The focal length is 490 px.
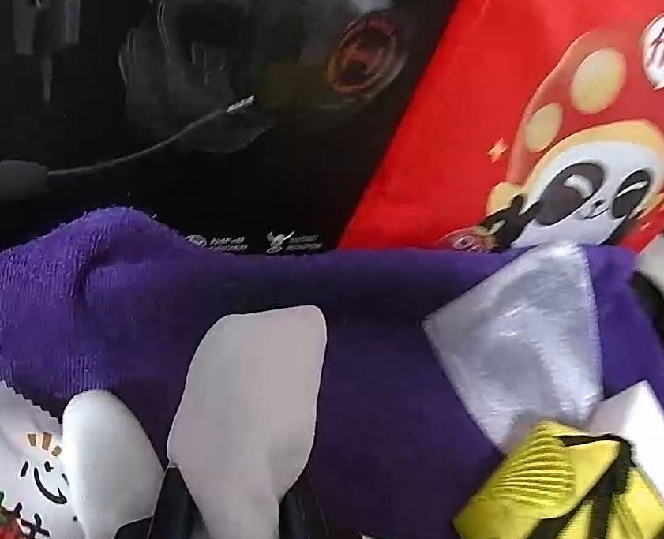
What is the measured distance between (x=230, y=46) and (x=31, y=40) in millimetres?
50

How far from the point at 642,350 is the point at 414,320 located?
0.152 meters

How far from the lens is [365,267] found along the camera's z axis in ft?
0.556

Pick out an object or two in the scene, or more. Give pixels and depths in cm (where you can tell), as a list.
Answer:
- red panda paper bag (605, 50)
- purple towel (99, 318): 12.4 cm
- pale mint-edged cloth (241, 413): 10.4 cm
- silvery grey cloth (518, 342): 19.6 cm

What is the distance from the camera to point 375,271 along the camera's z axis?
17.2 centimetres

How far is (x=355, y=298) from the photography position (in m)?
0.173

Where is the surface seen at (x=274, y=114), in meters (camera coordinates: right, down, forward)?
(-0.015, -0.047, 0.139)

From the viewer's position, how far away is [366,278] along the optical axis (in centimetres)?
17.0

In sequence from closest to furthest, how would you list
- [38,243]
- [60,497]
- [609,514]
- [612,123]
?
[60,497] < [38,243] < [609,514] < [612,123]

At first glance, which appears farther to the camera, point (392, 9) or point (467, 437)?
point (467, 437)

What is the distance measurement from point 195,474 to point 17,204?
0.096m

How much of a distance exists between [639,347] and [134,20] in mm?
274

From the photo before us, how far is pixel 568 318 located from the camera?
8.04 inches

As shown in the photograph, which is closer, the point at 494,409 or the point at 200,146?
the point at 200,146

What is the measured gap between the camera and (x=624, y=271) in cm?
23.5

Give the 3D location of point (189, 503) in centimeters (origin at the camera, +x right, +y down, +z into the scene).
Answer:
(-2.9, 4.9, 8.9)

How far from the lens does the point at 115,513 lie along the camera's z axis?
93 mm

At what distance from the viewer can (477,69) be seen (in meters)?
0.146
